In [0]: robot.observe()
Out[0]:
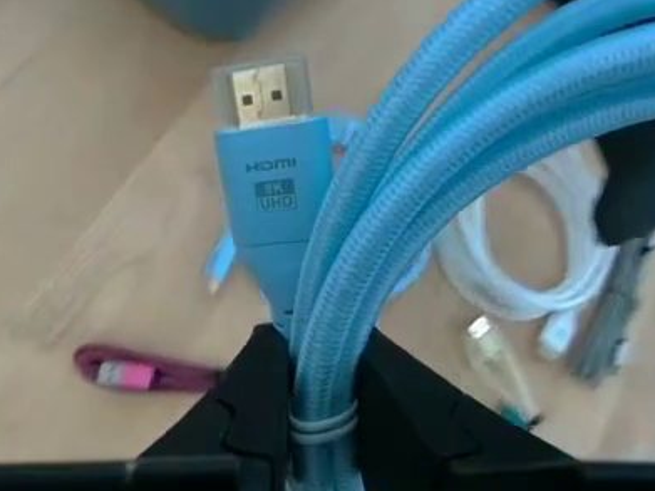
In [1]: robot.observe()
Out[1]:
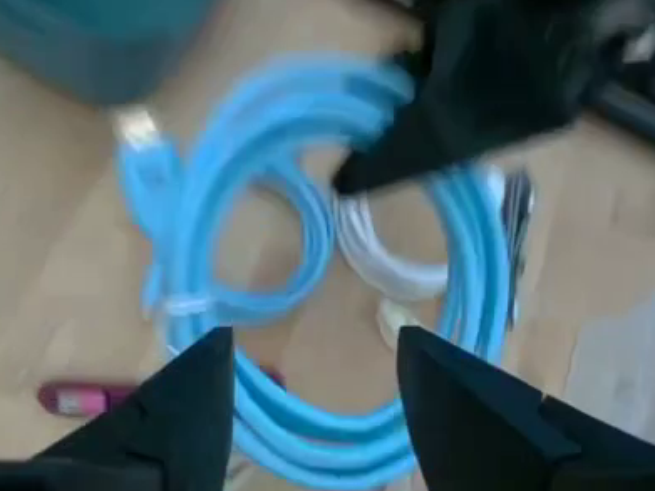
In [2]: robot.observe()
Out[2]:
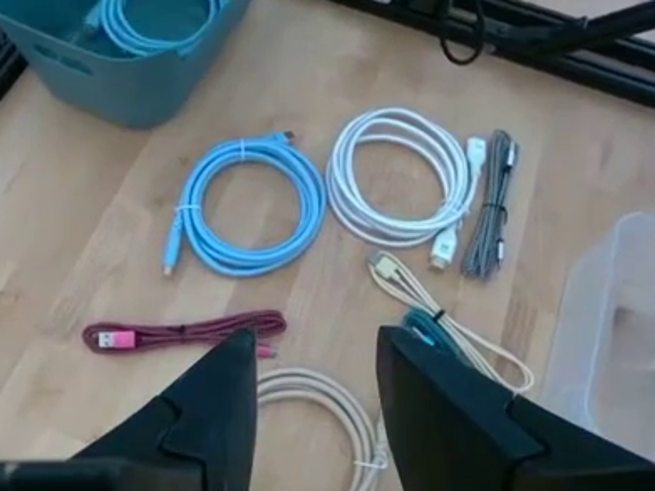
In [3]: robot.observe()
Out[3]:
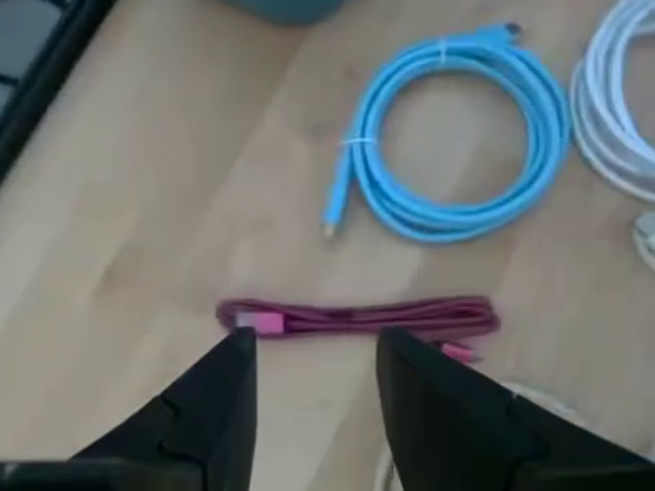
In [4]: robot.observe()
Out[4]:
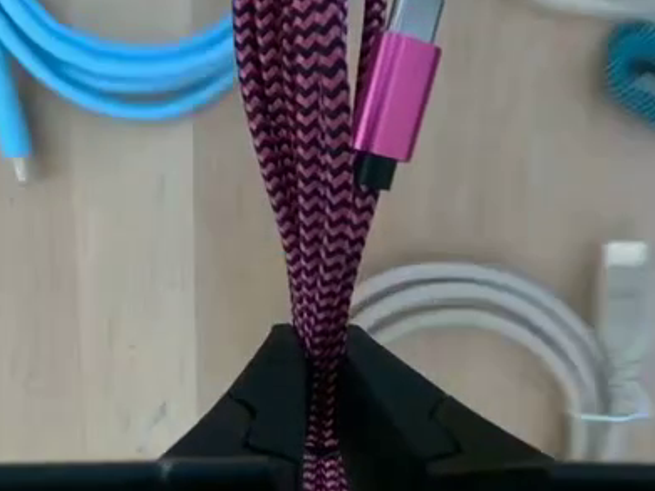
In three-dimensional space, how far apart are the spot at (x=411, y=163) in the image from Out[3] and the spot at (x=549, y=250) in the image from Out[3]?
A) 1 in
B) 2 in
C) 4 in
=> C
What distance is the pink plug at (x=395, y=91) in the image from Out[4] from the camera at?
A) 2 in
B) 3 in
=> B
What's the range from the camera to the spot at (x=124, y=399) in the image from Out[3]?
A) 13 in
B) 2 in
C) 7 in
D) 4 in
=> A
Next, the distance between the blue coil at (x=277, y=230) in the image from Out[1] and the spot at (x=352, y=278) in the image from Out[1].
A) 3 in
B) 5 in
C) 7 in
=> A
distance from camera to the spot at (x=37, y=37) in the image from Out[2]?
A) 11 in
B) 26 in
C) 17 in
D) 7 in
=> C
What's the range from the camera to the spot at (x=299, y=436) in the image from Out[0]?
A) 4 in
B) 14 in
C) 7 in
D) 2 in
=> A
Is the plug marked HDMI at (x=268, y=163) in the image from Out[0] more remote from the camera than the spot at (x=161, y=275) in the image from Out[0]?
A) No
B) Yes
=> A
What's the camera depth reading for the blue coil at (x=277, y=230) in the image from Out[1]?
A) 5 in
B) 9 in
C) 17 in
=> C
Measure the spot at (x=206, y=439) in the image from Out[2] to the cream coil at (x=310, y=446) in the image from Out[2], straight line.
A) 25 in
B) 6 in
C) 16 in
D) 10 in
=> C
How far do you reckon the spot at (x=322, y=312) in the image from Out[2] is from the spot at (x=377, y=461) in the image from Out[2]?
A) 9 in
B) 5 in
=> B
